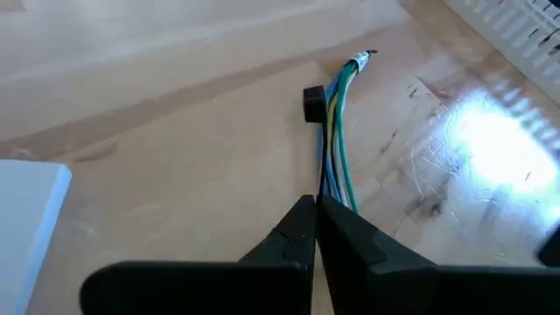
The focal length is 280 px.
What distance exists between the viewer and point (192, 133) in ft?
0.472

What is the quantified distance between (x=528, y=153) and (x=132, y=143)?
296 millimetres

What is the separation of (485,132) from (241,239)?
0.719 feet

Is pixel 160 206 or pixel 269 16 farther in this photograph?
pixel 269 16

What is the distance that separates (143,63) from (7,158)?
76 millimetres

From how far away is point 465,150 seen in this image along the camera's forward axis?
20.9 cm

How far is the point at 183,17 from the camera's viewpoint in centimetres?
18.1

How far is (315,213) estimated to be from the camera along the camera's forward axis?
0.087m

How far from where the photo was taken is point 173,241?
11.7cm

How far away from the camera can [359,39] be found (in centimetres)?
23.4

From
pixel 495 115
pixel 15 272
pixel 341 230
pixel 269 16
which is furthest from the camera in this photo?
pixel 495 115

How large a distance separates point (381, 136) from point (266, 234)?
0.104 m

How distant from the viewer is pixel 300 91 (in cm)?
18.3

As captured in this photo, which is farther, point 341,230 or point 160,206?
point 160,206

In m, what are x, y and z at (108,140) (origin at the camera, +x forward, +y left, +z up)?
(0.128, 0.079, 0.009)

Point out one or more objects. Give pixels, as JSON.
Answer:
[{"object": "small black block", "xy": [312, 103]}]

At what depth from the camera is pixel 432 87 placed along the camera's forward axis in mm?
236

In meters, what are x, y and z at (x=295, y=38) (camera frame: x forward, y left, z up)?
(0.207, -0.010, 0.090)
